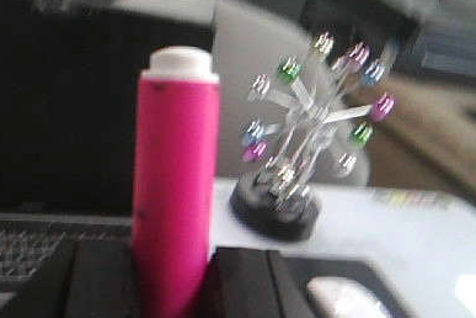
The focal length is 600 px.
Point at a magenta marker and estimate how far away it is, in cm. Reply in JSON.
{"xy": [178, 86], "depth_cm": 10.0}
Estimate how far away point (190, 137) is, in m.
0.102
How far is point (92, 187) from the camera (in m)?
0.608
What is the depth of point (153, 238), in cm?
10.6
